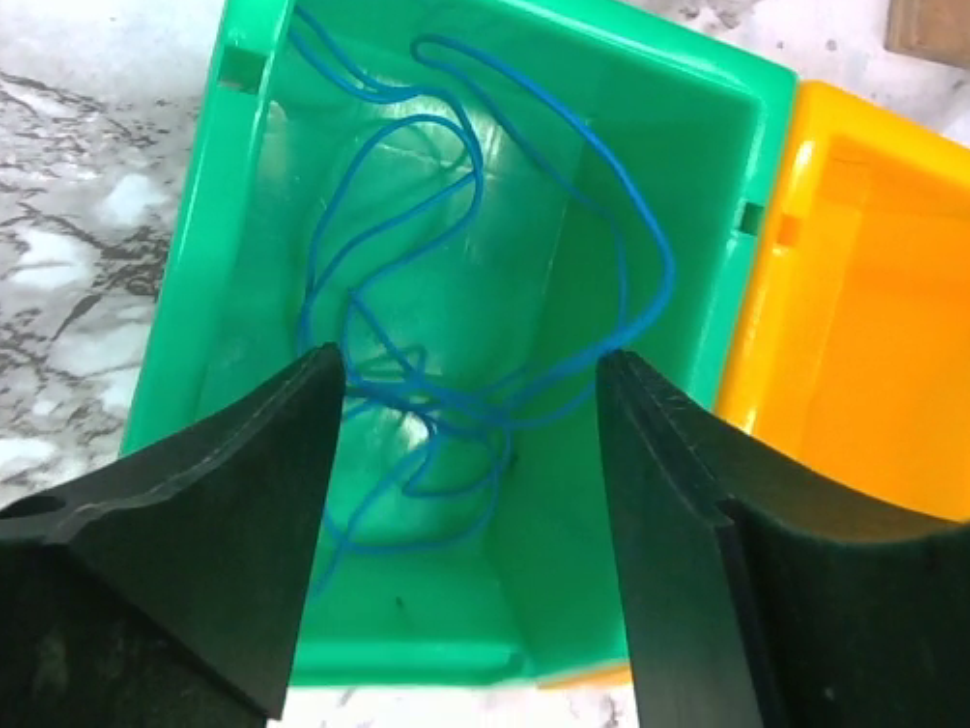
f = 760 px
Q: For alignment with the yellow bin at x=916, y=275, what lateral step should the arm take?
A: Roughly 5.8 in right for the yellow bin at x=916, y=275.
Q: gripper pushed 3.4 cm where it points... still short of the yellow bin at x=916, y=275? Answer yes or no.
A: Yes
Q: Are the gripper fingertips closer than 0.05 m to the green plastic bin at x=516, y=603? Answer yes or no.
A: No
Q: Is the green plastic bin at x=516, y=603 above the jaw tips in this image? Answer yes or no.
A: No.
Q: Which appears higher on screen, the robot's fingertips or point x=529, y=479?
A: The robot's fingertips are higher in the picture.
